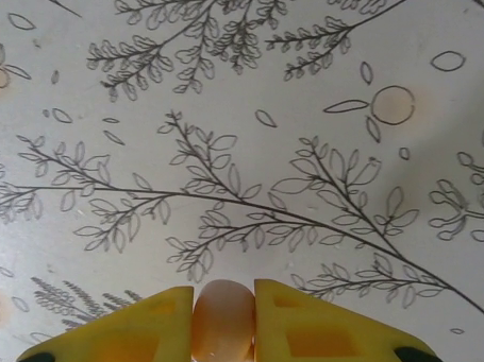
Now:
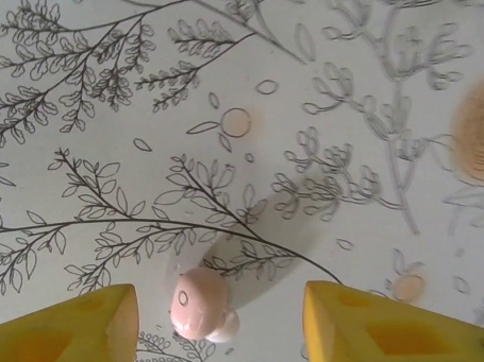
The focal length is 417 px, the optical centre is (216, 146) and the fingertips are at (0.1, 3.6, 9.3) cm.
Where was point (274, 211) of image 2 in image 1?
[428, 227]
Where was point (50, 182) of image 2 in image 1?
[159, 146]
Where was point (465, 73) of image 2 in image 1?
out of view
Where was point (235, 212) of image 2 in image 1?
[372, 218]
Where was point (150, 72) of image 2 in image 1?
[286, 29]
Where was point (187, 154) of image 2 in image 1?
[321, 137]
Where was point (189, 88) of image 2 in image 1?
[335, 54]
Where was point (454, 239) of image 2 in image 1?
out of view
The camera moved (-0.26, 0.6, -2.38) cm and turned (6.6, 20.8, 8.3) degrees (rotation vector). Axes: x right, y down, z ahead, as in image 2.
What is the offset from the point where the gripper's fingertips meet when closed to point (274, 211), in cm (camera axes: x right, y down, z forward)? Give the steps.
In image 1: (428, 227)
Lens distortion: small
Without the rotation = (428, 227) rotated by (-6.6, -20.8, -8.3) degrees = (276, 248)
Shift in y = 248 - 211 = 37 px
Pixels from centre = 248 - 146 = 102 px
Depth = (focal length · move down - pixels from centre · move ahead) / shift = (417 · 0.6 - 102 · (-2.38)) / 37 = (250.2 - (-242.76)) / 37 = 492.96 / 37 = 13.3 cm
Right of the camera = (x - centre x) · depth / focal length = (274 - 216) · 13.3 / 417 = 1.8 cm
Down from the camera = (y - centre y) · depth / focal length = (211 - 146) · 13.3 / 417 = 2.1 cm
From the fingertips = (right, down, depth) - fingertips = (1.8, 2.1, 13.3) - (0.1, 3.6, 9.3) = (1.7, -1.5, 4.0) cm
Between the fingers? no
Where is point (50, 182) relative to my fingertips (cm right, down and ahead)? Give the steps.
In image 1: (159, 146)
Lens distortion: small
Without the rotation = (159, 146) rotated by (-6.6, -20.8, -8.3) degrees = (-8, 219)
Shift in x = -8 - 50 = -58 px
Pixels from centre = -8 - 216 = -224 px
Depth = (focal length · move right - pixels from centre · move ahead) / shift = (417 · (-0.26) - (-224) · (-2.38)) / (-58) = (-108.42 - 533.12) / (-58) = -641.54 / (-58) = 11.1 cm
Right of the camera = (x - centre x) · depth / focal length = (50 - 216) · 11.1 / 417 = -4.4 cm
Down from the camera = (y - centre y) · depth / focal length = (182 - 146) · 11.1 / 417 = 1.0 cm
From the fingertips = (right, down, depth) - fingertips = (-4.4, 1.0, 11.1) - (0.1, 3.6, 9.3) = (-4.5, -2.6, 1.8) cm
Between the fingers? no
